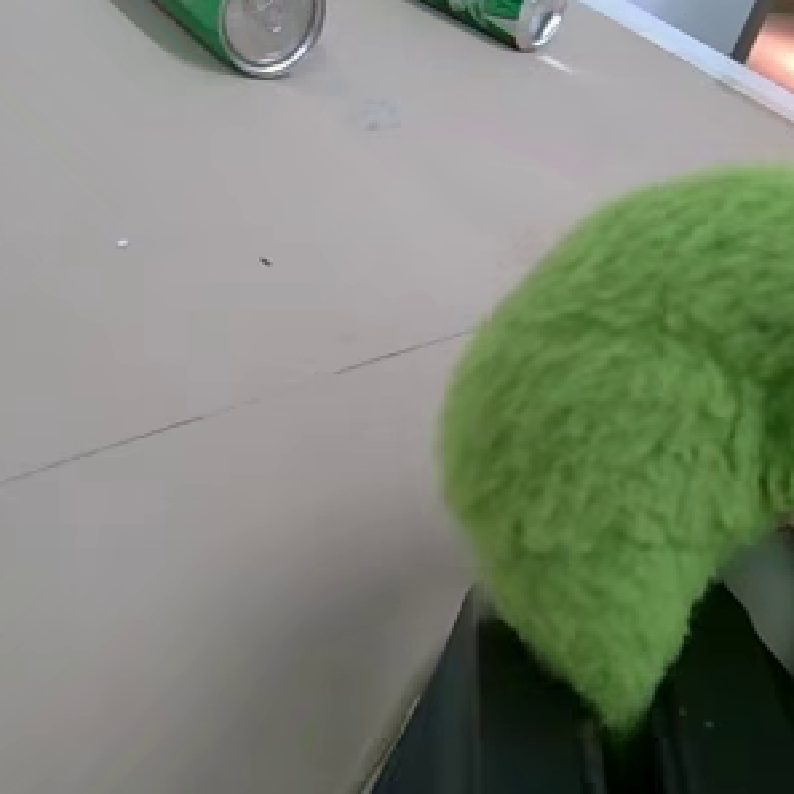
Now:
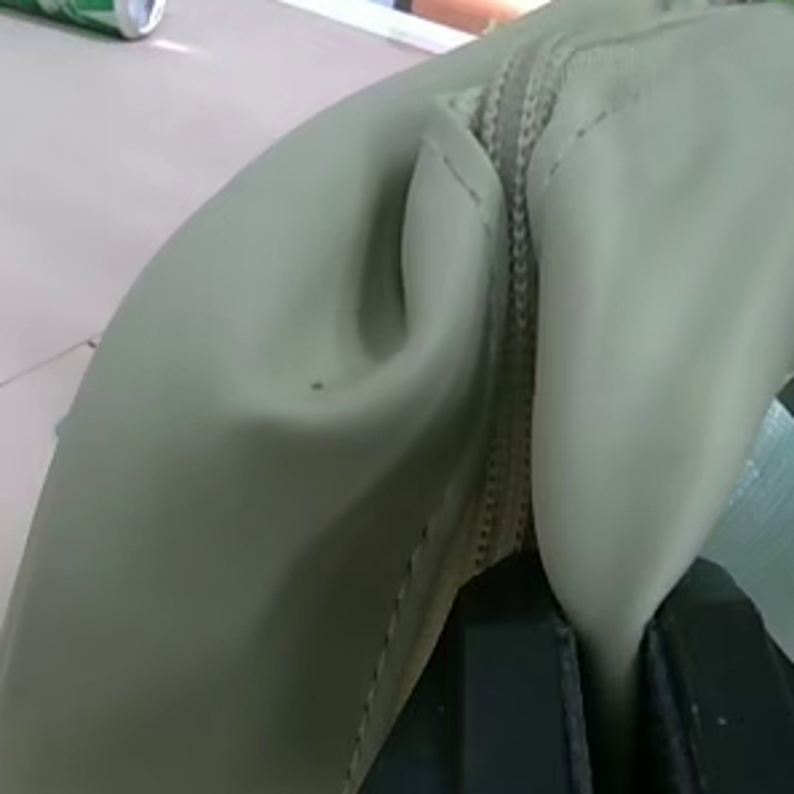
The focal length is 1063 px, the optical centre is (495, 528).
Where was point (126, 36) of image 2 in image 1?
[519, 46]
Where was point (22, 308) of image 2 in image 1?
[429, 282]
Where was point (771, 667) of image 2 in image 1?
on the gripper
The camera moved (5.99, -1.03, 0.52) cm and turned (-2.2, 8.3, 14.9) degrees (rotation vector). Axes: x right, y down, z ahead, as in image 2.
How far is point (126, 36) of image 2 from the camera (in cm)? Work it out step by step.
In image 1: (519, 46)
Lens distortion: too large to triangulate
Depth by eye ≈ 59.5 cm
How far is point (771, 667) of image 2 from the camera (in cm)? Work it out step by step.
In image 1: it moves with the camera, so can't triangulate
Depth by eye ≈ 6.9 cm
